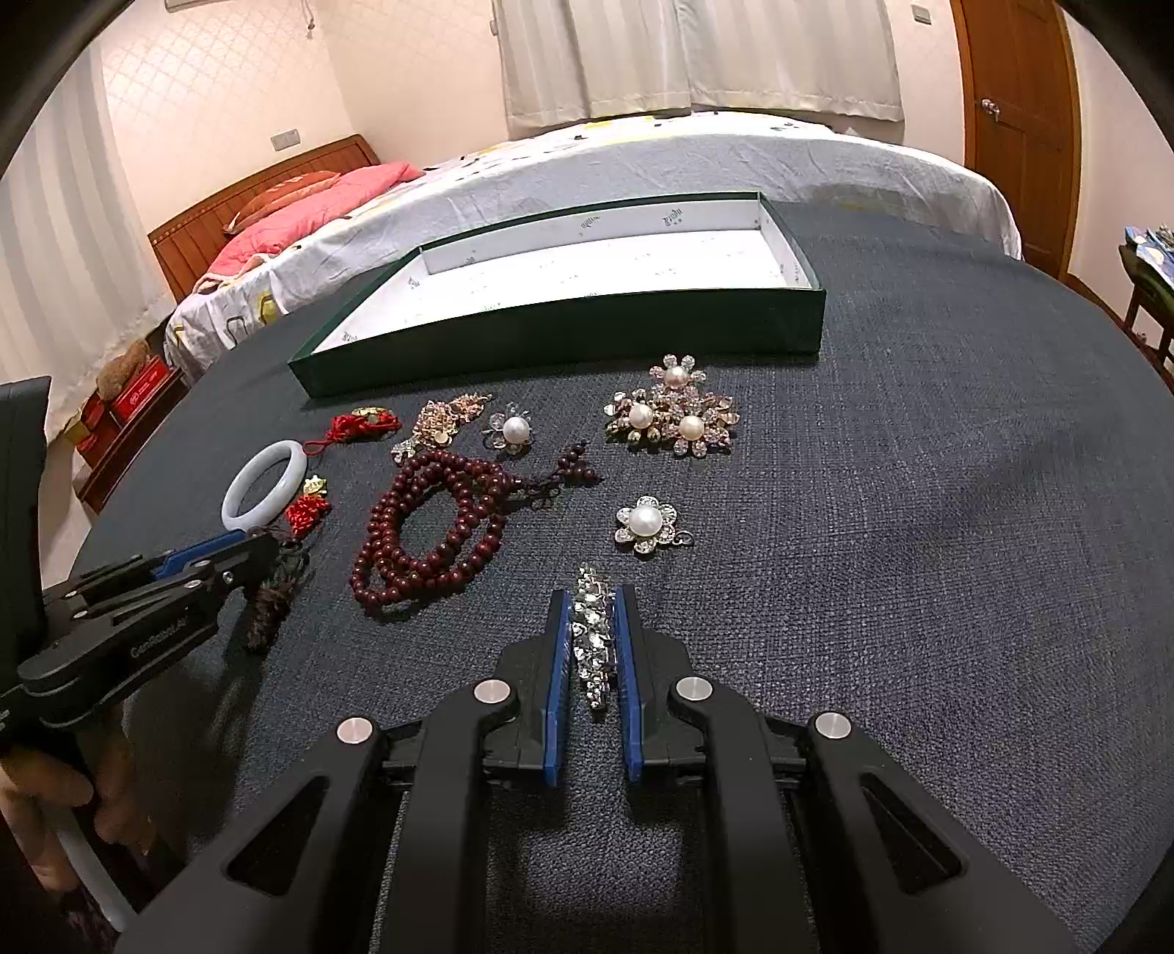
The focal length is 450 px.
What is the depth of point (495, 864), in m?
0.084
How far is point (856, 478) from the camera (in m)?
0.139
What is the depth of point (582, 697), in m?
0.113
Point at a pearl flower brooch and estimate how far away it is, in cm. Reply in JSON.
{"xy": [646, 525], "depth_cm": 13.9}
